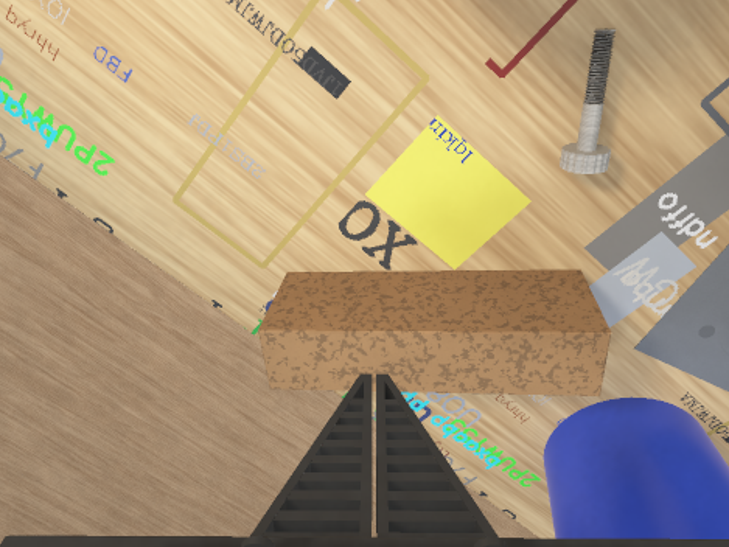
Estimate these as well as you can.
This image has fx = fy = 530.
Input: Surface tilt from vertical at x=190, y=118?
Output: 90 degrees.
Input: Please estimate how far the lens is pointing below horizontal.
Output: 60 degrees.
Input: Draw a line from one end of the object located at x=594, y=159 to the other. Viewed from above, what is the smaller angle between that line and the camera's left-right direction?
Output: 88 degrees.
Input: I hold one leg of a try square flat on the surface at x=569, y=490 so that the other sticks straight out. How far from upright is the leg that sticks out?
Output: 87 degrees.
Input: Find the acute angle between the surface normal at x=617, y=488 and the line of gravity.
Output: 88 degrees.
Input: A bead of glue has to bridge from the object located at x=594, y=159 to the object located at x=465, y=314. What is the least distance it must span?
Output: 5 cm.
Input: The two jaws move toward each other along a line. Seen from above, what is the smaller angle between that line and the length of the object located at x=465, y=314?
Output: 4 degrees.
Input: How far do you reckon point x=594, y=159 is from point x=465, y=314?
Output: 8 cm.
